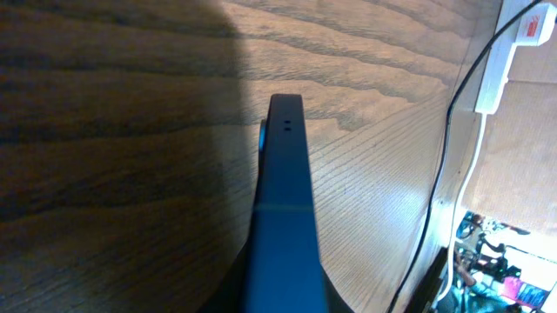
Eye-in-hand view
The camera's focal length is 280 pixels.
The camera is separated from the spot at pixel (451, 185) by 46.0cm.
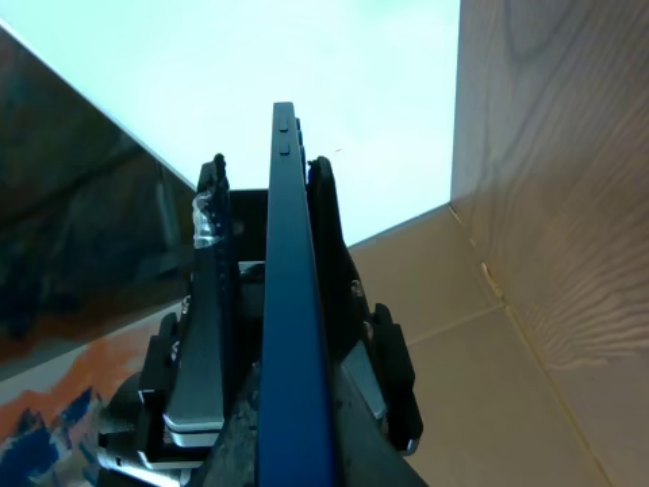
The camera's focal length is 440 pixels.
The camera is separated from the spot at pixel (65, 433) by 89.4cm.
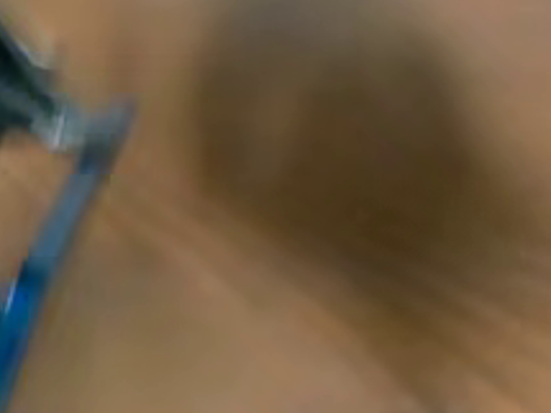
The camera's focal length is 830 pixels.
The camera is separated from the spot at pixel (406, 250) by 36.0cm.
